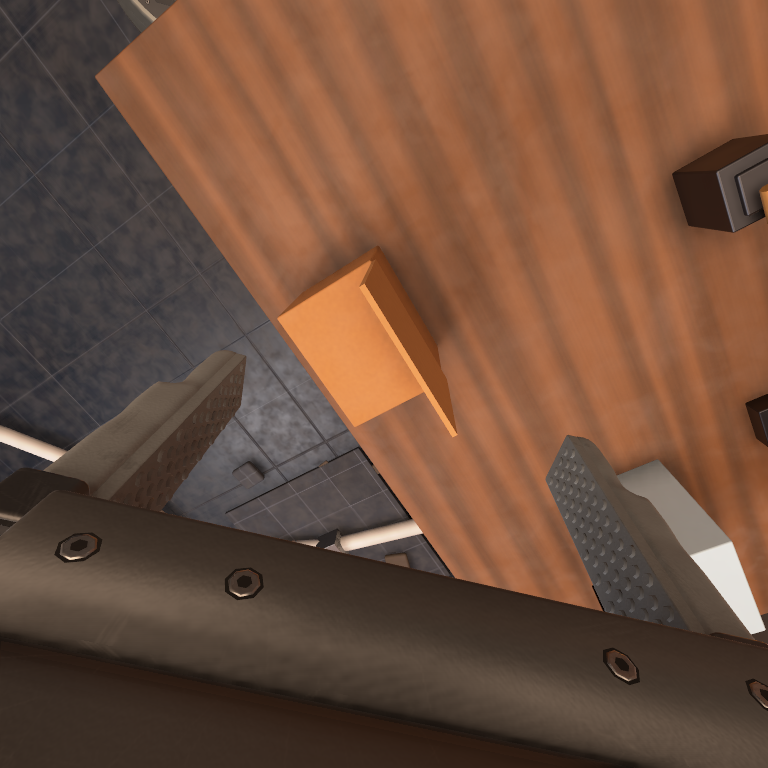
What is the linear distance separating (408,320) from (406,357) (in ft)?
0.26

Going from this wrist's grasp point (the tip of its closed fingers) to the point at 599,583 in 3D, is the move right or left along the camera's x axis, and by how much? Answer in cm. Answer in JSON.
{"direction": "right", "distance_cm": 5.0}

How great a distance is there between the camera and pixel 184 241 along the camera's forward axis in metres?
1.25

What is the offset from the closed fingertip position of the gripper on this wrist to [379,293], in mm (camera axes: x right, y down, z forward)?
(-10, -75, 153)

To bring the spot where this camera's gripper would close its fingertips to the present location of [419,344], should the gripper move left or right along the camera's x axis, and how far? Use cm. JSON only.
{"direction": "right", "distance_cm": 2.2}

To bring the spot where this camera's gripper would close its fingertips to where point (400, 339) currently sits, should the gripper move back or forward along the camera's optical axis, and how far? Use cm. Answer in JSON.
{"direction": "forward", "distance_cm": 14.2}

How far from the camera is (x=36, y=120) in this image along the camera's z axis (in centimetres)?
114.5

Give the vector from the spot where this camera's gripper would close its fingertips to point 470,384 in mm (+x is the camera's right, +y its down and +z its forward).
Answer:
(96, -12, 365)

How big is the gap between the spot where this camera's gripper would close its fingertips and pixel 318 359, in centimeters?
26.5

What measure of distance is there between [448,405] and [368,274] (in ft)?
0.39

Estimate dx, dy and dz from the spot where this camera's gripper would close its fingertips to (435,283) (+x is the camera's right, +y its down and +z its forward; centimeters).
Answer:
(4.9, -12.0, 31.8)

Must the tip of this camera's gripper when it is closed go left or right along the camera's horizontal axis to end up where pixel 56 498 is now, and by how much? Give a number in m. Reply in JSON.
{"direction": "left", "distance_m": 0.051}

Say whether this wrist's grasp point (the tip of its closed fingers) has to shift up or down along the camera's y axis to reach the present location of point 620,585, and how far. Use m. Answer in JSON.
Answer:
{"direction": "down", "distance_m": 0.036}

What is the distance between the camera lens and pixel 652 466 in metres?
0.54

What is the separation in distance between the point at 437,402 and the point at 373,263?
0.12m

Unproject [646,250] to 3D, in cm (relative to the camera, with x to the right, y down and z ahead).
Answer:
(26.6, -13.5, 44.5)

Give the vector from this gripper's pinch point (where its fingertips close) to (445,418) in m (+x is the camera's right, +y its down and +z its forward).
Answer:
(0.037, 0.012, 0.159)

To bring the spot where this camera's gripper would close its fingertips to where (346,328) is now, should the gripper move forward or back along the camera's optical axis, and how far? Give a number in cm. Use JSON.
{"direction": "forward", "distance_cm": 24.0}

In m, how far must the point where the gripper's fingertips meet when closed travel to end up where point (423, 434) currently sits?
0.40

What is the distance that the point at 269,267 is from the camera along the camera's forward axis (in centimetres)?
47.3
